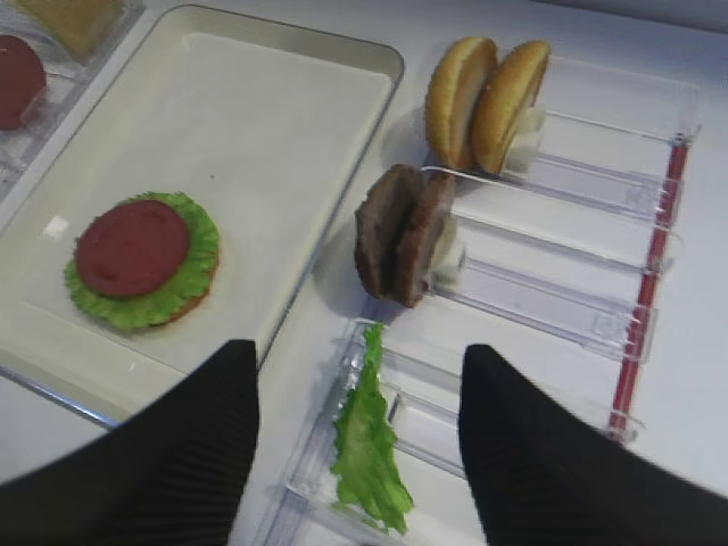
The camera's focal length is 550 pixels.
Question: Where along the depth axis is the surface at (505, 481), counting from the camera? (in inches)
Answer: 3.6 inches

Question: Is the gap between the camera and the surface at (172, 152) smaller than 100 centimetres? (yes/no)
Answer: yes

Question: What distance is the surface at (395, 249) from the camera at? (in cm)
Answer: 35.5 centimetres

